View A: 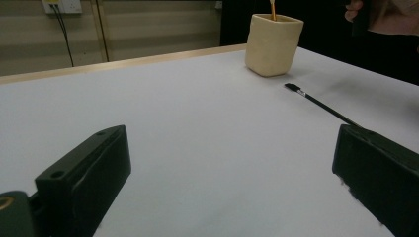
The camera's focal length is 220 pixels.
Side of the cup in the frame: right.
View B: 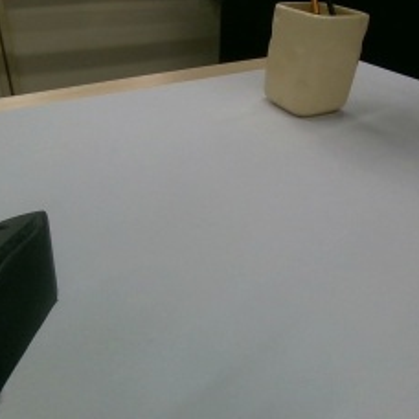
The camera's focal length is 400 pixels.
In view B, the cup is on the right.
